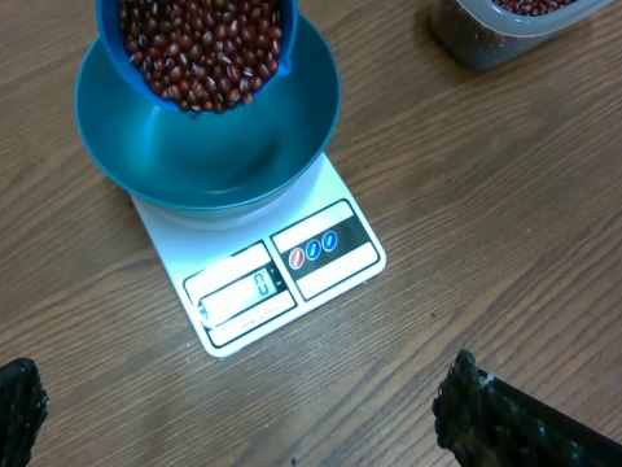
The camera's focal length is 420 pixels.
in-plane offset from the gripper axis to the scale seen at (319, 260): 5.4 centimetres to the right, then 8.6 centimetres down
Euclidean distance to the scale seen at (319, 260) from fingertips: 23.1 centimetres
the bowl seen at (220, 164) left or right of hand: left
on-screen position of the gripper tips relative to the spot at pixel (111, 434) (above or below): above
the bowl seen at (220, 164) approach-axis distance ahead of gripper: 25.4 centimetres
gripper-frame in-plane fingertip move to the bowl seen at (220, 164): 2.2 centimetres to the left, then 2.5 centimetres down
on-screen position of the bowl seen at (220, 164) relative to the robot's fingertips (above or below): above
